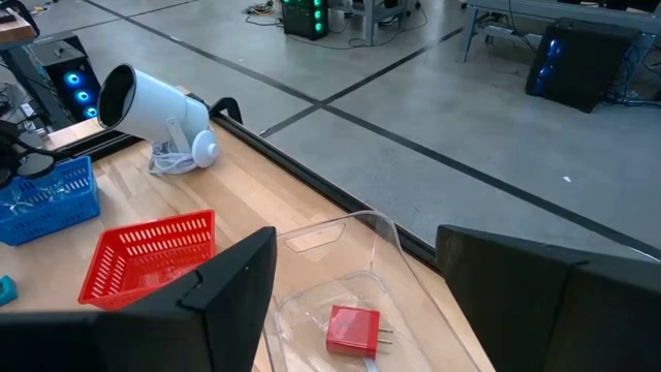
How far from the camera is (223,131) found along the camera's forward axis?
733 mm

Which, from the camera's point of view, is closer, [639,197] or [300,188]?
[300,188]

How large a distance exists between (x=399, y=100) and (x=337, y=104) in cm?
47.1

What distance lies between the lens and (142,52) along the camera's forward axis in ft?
11.432

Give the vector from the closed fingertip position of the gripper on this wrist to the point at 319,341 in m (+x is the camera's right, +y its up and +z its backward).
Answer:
(-0.022, -0.166, -0.283)

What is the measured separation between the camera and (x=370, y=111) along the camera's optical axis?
245.8 cm

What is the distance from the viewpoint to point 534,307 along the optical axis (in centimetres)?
6.4

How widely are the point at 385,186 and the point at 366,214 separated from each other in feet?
4.863

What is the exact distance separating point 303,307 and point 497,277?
38.0cm

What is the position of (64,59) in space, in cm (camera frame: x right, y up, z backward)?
(-166.2, 78.4, -209.0)

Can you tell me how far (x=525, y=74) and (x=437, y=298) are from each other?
3005 mm

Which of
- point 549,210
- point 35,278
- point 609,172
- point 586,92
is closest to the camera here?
point 35,278

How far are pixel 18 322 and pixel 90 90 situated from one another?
279.1cm

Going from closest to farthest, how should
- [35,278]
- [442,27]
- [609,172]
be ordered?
[35,278]
[609,172]
[442,27]

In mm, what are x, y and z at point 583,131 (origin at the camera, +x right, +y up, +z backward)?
(1655, 342, -2168)

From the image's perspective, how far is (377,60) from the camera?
10.210ft

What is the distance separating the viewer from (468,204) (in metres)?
1.731

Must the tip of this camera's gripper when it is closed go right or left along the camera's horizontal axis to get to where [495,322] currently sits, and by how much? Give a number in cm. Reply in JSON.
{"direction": "right", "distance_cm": 2.8}

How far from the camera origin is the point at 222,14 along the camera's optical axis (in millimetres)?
4359

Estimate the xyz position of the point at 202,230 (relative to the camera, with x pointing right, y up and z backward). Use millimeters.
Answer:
(-185, -68, -492)

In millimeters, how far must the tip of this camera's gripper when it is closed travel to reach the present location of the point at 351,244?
391

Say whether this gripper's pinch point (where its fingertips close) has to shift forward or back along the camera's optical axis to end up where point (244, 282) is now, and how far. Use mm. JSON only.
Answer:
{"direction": "back", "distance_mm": 33}

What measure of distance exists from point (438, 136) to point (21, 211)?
2078mm

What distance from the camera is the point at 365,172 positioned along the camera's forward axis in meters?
1.951

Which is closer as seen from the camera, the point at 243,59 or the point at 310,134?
the point at 310,134

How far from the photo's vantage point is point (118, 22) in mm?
4270

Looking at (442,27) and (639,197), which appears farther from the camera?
(442,27)
